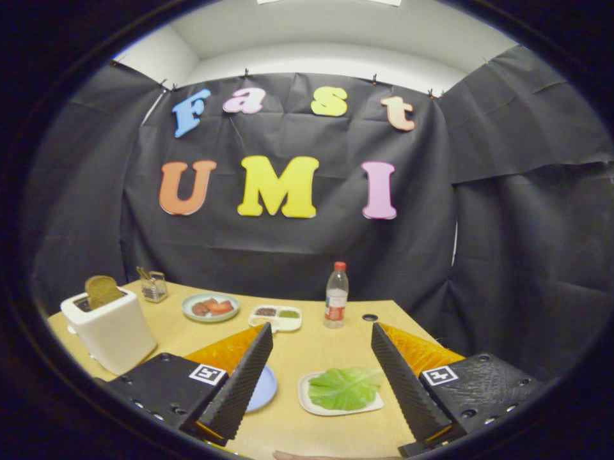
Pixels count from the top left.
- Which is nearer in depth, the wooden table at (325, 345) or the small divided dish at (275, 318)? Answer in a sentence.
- Comparing how far the wooden table at (325, 345) and the small divided dish at (275, 318) are from the camera, the nearer is the wooden table.
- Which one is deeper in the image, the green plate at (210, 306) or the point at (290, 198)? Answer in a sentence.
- From the camera's viewpoint, the farther of the point at (290, 198) and the green plate at (210, 306) is the point at (290, 198).
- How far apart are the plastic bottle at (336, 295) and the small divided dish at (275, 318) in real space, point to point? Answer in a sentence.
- The distance from the plastic bottle at (336, 295) to the small divided dish at (275, 318) is 21.3 cm.
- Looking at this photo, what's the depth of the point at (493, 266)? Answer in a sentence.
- The depth of the point at (493, 266) is 56.8 cm.
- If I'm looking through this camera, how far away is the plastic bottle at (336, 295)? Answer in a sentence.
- The picture puts the plastic bottle at (336, 295) at a depth of 55.4 cm.
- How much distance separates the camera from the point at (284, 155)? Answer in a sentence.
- In camera coordinates, the point at (284, 155) has a depth of 90.1 cm.
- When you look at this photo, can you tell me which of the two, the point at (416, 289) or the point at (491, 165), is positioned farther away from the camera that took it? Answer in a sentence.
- Comparing the point at (416, 289) with the point at (491, 165), the object at greater depth is the point at (416, 289).
